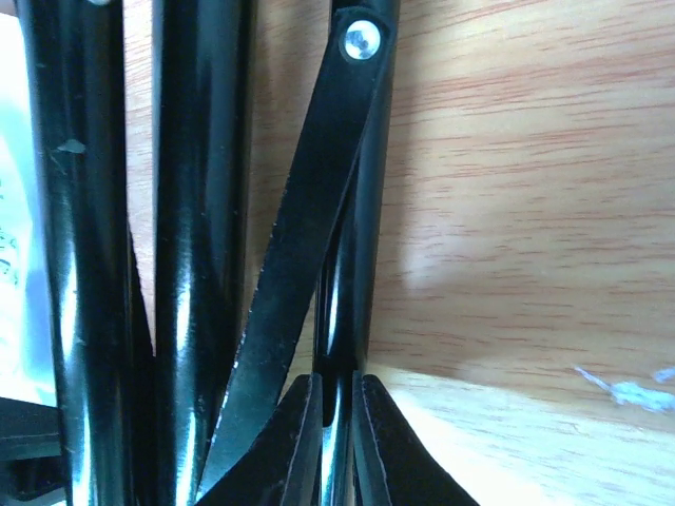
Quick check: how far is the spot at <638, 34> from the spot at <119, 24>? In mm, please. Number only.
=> 87
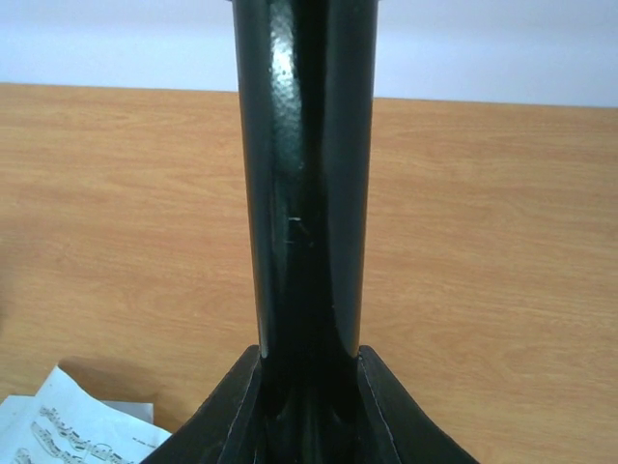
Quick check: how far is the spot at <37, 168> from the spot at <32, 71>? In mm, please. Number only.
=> 205
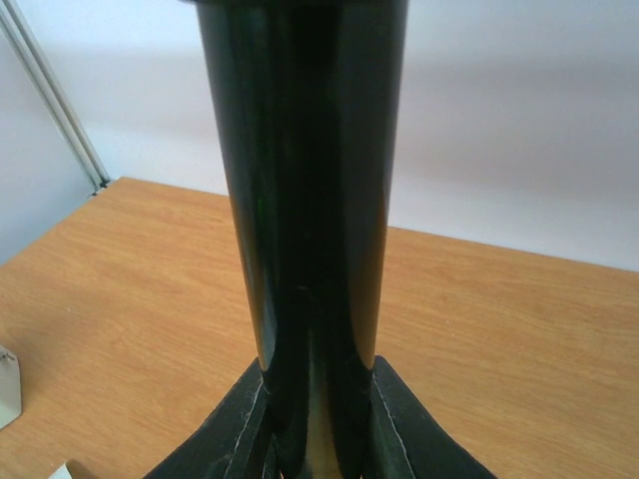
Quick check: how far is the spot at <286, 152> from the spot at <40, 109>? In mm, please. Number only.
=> 877
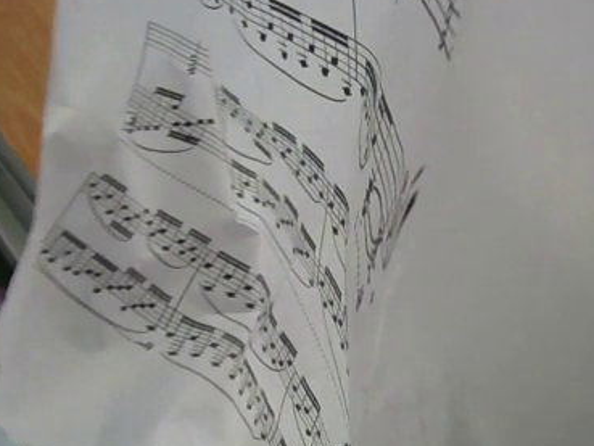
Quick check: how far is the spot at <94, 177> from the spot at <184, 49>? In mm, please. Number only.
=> 45
